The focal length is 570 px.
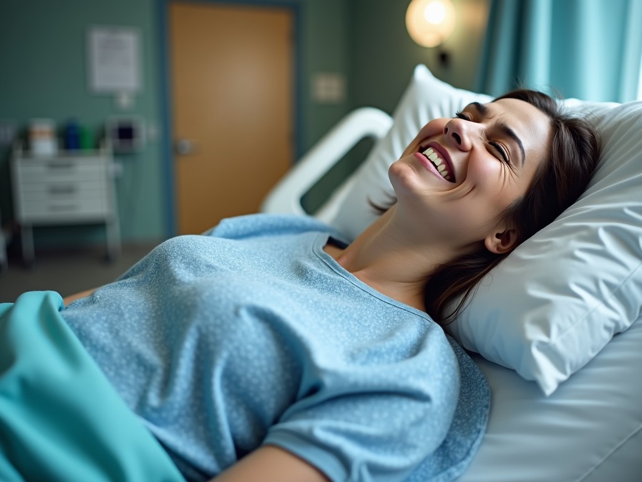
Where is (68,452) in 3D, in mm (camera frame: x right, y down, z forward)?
(-359, 301, 807)

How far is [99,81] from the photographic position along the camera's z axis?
4.57 m

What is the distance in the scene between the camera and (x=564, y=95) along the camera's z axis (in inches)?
85.6

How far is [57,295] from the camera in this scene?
3.59 ft

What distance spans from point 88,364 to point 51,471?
15cm

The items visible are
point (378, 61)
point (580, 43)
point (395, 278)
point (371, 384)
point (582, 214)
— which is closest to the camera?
point (371, 384)

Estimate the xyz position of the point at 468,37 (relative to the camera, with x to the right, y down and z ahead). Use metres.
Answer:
(0.85, -1.17, 3.26)

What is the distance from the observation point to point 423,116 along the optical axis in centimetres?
166

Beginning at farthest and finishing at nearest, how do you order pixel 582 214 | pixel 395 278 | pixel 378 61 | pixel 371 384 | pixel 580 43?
pixel 378 61
pixel 580 43
pixel 395 278
pixel 582 214
pixel 371 384

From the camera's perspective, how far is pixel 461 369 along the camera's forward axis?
1.04 metres

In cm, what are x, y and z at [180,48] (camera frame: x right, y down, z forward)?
(-117, -161, 473)

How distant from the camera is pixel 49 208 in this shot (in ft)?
13.8

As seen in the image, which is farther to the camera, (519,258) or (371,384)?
(519,258)

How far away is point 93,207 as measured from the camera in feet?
14.1

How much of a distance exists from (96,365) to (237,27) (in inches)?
176

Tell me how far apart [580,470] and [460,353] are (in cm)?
28

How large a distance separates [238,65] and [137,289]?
13.7 ft

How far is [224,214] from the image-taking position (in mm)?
5125

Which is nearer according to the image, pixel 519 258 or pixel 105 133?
pixel 519 258

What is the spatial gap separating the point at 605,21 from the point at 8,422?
2203 mm

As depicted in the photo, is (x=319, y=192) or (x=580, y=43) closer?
(x=580, y=43)

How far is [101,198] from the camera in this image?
4289mm

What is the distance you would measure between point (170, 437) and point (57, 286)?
10.8 ft
